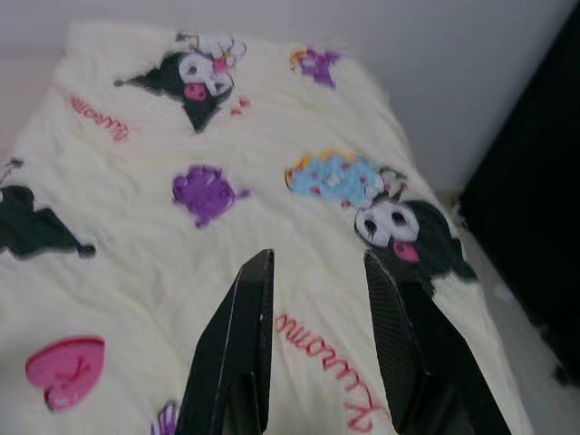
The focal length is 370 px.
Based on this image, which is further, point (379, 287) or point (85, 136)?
point (85, 136)

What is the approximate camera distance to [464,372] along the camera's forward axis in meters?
0.068

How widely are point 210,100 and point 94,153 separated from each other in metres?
0.220

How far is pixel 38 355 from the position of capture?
36.4 cm

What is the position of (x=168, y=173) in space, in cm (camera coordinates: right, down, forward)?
(-18.6, -6.2, 55.4)

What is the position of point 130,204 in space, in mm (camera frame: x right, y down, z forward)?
(-223, -15, 509)

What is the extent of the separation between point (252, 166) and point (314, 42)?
0.462 meters

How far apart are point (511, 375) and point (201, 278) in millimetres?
359

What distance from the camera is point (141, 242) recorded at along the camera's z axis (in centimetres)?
46.6

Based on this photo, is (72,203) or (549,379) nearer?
(72,203)

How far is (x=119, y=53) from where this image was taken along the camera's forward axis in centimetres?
72.8

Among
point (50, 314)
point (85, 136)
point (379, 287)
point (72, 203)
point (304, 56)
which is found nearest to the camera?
point (379, 287)

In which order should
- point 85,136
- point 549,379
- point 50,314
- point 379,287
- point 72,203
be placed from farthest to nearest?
point 549,379 > point 85,136 > point 72,203 > point 50,314 > point 379,287

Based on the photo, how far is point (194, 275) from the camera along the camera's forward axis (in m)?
0.441

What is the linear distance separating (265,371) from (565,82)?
108.7 cm

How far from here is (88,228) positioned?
46.4 centimetres

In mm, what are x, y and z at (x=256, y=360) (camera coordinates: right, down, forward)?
(-7, 28, 70)

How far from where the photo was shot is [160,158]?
573mm

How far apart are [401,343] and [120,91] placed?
0.724m

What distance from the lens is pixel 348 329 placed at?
40.6 centimetres

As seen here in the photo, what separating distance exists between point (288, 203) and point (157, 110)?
31.5cm

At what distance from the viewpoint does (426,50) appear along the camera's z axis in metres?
0.898

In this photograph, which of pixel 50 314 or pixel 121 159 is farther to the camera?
pixel 121 159
